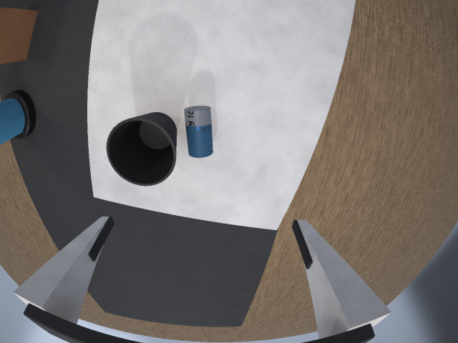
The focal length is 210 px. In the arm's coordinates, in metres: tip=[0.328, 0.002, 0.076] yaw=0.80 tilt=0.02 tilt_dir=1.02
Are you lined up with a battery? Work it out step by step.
Battery: at (199, 131)
Where the gripper would land: (208, 128)
Error right in the picture ≈ -0.011 m
Error up in the picture ≈ -0.001 m
Picture right, in the arm's axes = (cos(yaw), sin(yaw)) = (cos(0.80), sin(0.80)) = (0.697, 0.717)
Picture up, in the arm's axes = (-sin(yaw), cos(yaw)) = (-0.717, 0.697)
Move = error right × picture right + error up × picture up = -0.011 × (0.697, 0.717) + (-0.001) × (-0.717, 0.697) = (-0.007, -0.009) m
Goal = tip + move = (0.328, 0.002) + (-0.007, -0.009) = (0.321, -0.007) m
Length of the move = √((-0.007)² + (-0.009)²) = 0.011 m
Lined up (within 0.02 m)? 0.011 < 0.02, so yes
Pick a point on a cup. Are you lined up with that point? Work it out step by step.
Cup: at (143, 148)
Where the gripper would land: (208, 128)
Error right in the picture ≈ -0.092 m
Error up in the picture ≈ -0.029 m
Picture right, in the arm's axes = (cos(yaw), sin(yaw)) = (cos(0.80), sin(0.80)) = (0.697, 0.717)
Picture up, in the arm's axes = (-sin(yaw), cos(yaw)) = (-0.717, 0.697)
Move = error right × picture right + error up × picture up = -0.092 × (0.697, 0.717) + (-0.029) × (-0.717, 0.697) = (-0.043, -0.086) m
Goal = tip + move = (0.328, 0.002) + (-0.043, -0.086) = (0.285, -0.084) m
Length of the move = √((-0.043)² + (-0.086)²) = 0.096 m
Lined up (within 0.02 m)? 0.096 ≥ 0.02, so no
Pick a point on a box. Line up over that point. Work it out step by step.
Box: at (16, 43)
Where the gripper would land: (208, 128)
Error right in the picture ≈ -0.288 m
Error up in the picture ≈ 0.168 m
Picture right, in the arm's axes = (cos(yaw), sin(yaw)) = (cos(0.80), sin(0.80)) = (0.697, 0.717)
Picture up, in the arm's axes = (-sin(yaw), cos(yaw)) = (-0.717, 0.697)
Move = error right × picture right + error up × picture up = -0.288 × (0.697, 0.717) + 0.168 × (-0.717, 0.697) = (-0.321, -0.089) m
Goal = tip + move = (0.328, 0.002) + (-0.321, -0.089) = (0.007, -0.087) m
Length of the move = √((-0.321)² + (-0.089)²) = 0.333 m
Lined up already (within 0.02 m)? 0.333 ≥ 0.02, so no
